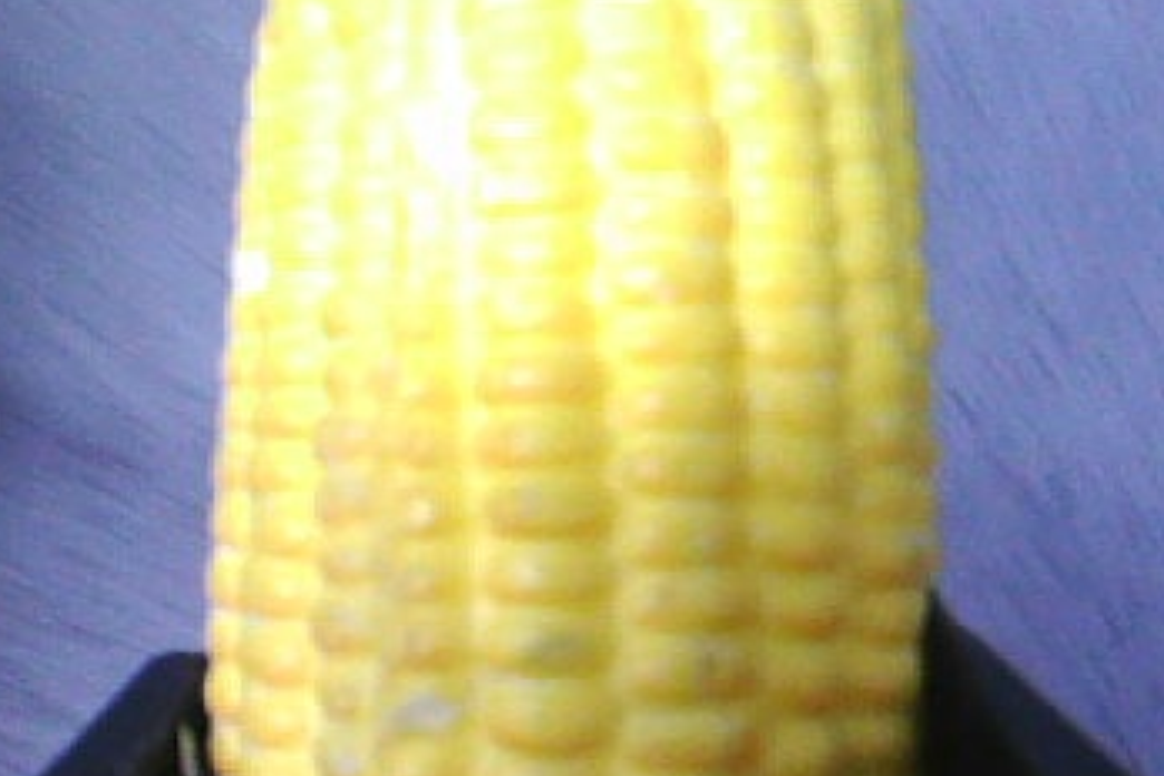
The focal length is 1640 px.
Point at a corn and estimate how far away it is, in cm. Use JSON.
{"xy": [566, 576], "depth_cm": 8.9}
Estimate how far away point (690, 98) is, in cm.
9.7
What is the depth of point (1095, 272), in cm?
31.8
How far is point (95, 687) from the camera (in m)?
0.296
